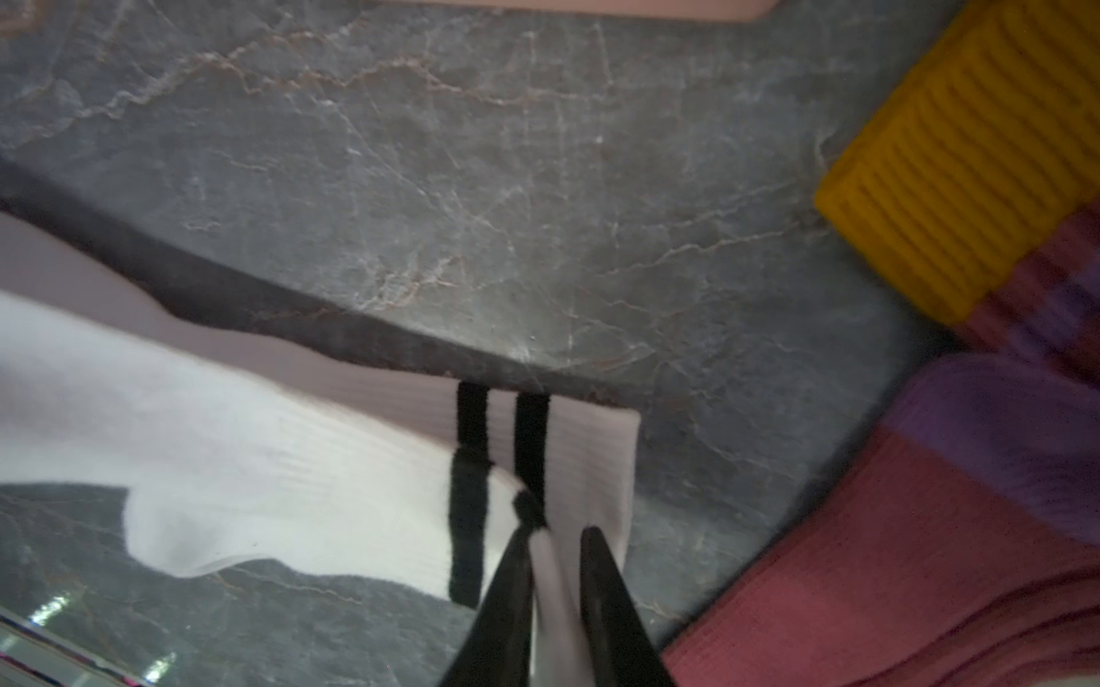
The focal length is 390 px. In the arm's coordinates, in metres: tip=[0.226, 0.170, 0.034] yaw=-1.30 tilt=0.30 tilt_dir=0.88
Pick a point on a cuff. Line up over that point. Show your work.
Cuff: pixel (570, 464)
Where the gripper would land: (554, 553)
Error right in the image ≈ 0.002 m
Error up in the image ≈ 0.011 m
Image right, in the arm's axes = (cos(yaw), sin(yaw)) = (cos(-1.30), sin(-1.30)) = (0.267, -0.964)
Image up, in the arm's axes = (-sin(yaw), cos(yaw)) = (0.964, 0.267)
Move = error right × image right + error up × image up = 0.002 × (0.267, -0.964) + 0.011 × (0.964, 0.267) = (0.011, 0.001) m
Target = tip + move = (0.226, 0.170) + (0.011, 0.001) = (0.237, 0.171) m
Length of the move = √(0.011² + 0.001²) = 0.011 m
Already lined up (within 0.02 m)? 0.011 < 0.02, so yes
